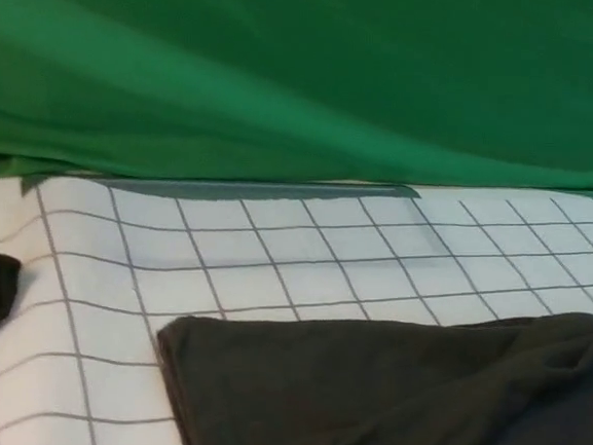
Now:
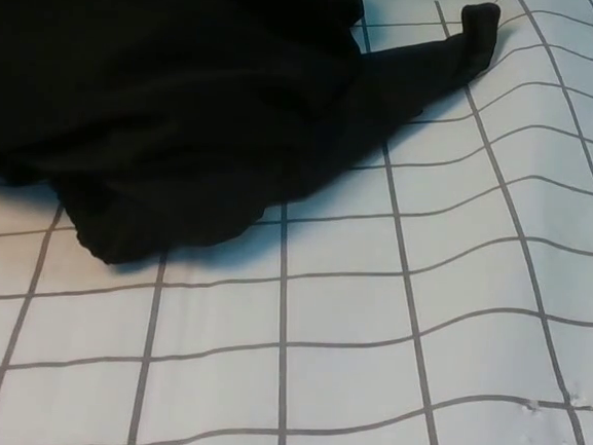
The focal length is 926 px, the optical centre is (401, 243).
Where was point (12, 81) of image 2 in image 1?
out of view
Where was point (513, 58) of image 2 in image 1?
[32, 314]
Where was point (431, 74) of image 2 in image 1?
out of view
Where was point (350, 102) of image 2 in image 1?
out of view
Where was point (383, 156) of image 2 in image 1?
out of view
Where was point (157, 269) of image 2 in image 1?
out of view
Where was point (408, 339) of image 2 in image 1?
out of view
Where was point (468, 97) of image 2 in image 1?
out of view
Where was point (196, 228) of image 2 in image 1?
out of view
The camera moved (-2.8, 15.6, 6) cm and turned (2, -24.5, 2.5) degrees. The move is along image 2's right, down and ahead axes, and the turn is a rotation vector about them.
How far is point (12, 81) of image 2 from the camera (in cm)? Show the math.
Match in image 1: out of view, so can't triangulate
Depth by eye ≈ 35.6 cm
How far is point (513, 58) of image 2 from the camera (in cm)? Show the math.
Match in image 1: (32, 314)
Lens distortion: small
With the camera's turn undone = (32, 314) rotated by (-2, 24.5, -2.5) degrees = (449, 348)
Parallax in y = 348 − 58 = 290 px
Pixels from centre = 348 − 243 = 105 px
Depth = (focal length × move down − pixels from centre × move ahead) / parallax = (926 × 15.6 − 105 × 6) / 290 = (14445.6 − 630) / 290 = 13815.6 / 290 = 47.6 cm
